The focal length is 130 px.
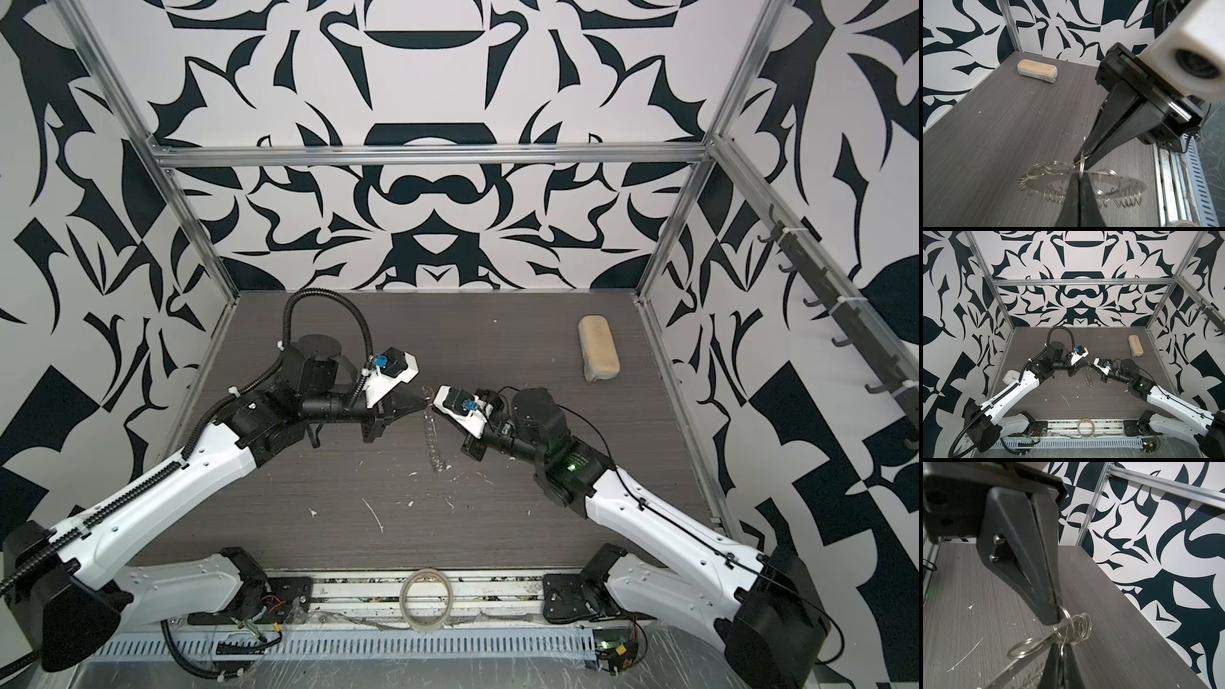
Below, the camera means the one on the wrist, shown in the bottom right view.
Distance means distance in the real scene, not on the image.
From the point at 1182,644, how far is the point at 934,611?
2.597ft

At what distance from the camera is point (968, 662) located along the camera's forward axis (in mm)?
245

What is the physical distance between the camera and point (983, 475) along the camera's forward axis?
0.061m

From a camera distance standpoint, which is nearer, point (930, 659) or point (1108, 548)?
point (930, 659)

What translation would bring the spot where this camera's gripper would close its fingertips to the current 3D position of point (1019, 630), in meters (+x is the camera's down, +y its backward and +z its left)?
(0.089, -0.238, 0.140)

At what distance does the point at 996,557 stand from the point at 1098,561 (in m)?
0.735

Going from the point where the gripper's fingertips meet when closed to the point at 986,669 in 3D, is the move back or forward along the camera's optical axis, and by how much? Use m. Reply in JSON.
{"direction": "forward", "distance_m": 0.156}

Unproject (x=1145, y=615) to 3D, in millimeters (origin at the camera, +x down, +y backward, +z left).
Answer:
(166, -598, -314)

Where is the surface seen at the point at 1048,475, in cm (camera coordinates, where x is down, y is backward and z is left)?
(-7.5, -10.2, 2.1)

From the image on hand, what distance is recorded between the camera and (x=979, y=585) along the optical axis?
381mm

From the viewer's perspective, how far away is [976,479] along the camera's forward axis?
0.188ft

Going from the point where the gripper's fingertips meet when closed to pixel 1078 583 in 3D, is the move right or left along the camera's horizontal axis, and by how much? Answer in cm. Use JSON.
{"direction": "right", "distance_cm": 2.9}

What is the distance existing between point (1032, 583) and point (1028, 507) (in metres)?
0.043

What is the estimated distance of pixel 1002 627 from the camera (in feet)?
1.049

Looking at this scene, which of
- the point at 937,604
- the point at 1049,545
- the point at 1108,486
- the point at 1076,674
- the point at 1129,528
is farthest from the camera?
the point at 1108,486

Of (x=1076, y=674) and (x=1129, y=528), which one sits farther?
(x=1129, y=528)

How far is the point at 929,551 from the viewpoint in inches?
15.77

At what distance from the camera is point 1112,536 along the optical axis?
0.708 m

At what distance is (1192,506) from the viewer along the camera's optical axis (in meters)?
0.462

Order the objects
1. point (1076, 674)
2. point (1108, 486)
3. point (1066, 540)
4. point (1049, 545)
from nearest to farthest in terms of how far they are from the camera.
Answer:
point (1076, 674) → point (1049, 545) → point (1108, 486) → point (1066, 540)

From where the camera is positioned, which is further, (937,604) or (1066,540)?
(1066,540)

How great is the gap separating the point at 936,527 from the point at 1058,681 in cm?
10.5

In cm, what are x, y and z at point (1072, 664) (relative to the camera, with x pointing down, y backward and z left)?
(4.6, -7.0, 0.1)

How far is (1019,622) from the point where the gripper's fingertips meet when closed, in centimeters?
30.2

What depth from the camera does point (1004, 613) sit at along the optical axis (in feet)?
1.149

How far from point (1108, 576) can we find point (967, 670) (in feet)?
2.222

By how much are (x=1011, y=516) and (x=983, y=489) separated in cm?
1.8
